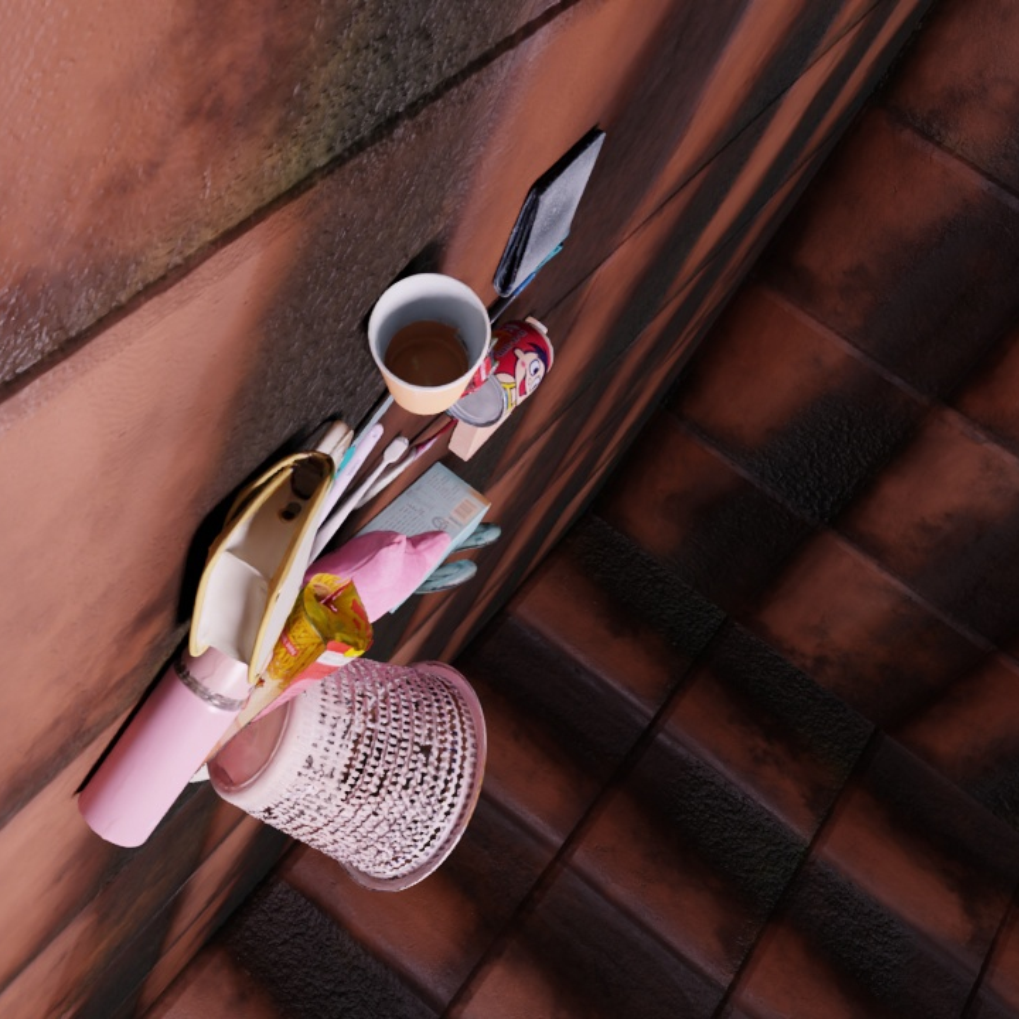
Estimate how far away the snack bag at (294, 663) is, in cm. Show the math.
Opposite edges: (317, 574), (214, 755)
True span across the view: about 17.6 cm
Apparent span = sqrt((317 - 214)^2 + (755 - 574)^2) = 208 px
Focal length: about 1300 px
Distance = focal length * true span / apparent span = 1300 * 17.6 / 208 = 110.0 cm
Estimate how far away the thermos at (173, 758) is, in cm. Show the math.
Opposite edges: (229, 656), (99, 837)
True span across the view: about 17.7 cm
Apparent span = sqrt((229 - 99)^2 + (837 - 656)^2) = 223 px
Distance = focal length * true span / apparent span = 1300 * 17.7 / 223 = 103.2 cm
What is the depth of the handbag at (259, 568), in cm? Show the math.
Opposite edges: (341, 420), (247, 683)
True span across the view: about 20.0 cm
Apparent span = sqrt((341 - 247)^2 + (683 - 420)^2) = 279 px
Distance = focal length * true span / apparent span = 1300 * 20.0 / 279 = 93.2 cm
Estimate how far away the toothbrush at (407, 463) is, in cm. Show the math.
Opposite edges: (354, 508), (452, 418)
True span across the view: about 12.3 cm
Apparent span = sqrt((452 - 354)^2 + (508 - 418)^2) = 133 px
Distance = focal length * true span / apparent span = 1300 * 12.3 / 133 = 120.2 cm
